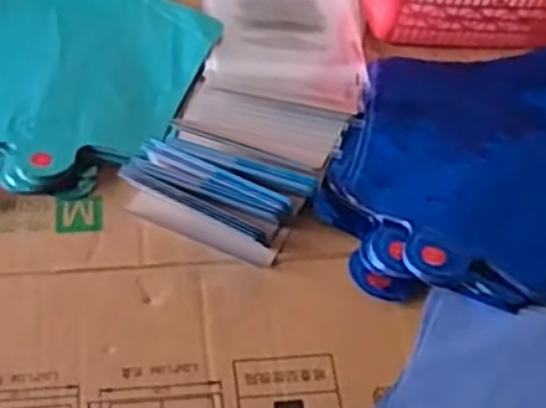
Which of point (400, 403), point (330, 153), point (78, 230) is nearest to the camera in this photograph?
point (400, 403)

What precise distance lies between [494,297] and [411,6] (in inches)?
10.14

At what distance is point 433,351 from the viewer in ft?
1.694

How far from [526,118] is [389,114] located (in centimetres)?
13.3

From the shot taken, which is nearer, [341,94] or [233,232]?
[233,232]

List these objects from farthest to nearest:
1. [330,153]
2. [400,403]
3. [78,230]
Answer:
[330,153]
[78,230]
[400,403]

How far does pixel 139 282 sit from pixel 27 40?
0.257 meters

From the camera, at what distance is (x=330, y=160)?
0.604 metres

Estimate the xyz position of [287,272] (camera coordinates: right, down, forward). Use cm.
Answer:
(1.0, 4.8, 54.8)

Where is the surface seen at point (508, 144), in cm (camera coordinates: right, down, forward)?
(19.0, -4.7, 67.0)

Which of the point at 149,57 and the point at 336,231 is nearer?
the point at 336,231

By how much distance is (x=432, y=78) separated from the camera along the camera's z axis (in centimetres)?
70.4

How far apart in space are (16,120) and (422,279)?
1.062ft

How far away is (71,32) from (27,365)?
0.307 metres

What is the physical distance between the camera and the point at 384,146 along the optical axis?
0.612 metres

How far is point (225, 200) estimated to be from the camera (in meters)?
0.568

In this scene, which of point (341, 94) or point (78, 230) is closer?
point (78, 230)

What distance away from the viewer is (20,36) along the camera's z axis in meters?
0.664

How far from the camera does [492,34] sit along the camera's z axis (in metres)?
0.693

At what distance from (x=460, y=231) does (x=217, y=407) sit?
21.4cm

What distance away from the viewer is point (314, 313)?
531 millimetres

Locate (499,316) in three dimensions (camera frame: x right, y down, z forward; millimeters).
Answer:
(150, 76, 536)

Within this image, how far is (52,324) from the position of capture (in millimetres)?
505
